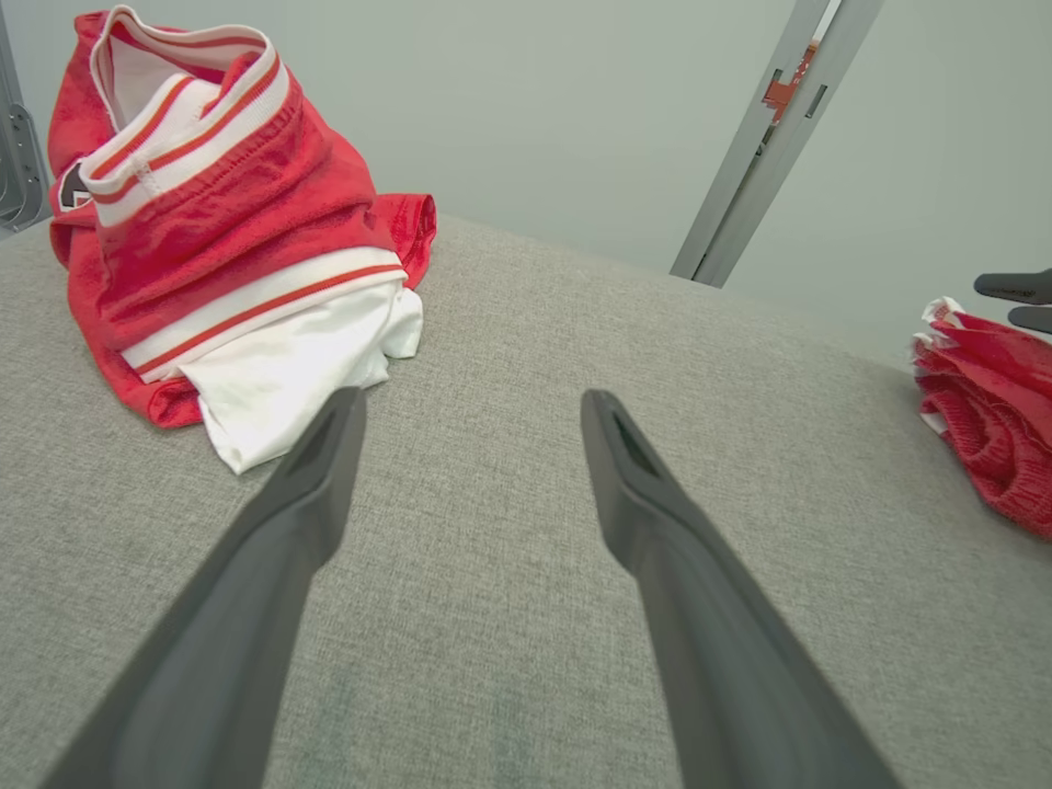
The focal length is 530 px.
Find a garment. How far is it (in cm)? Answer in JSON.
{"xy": [225, 226], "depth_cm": 19.9}
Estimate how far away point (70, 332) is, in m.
0.244
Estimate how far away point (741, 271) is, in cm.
70.5
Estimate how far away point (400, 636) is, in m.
0.167
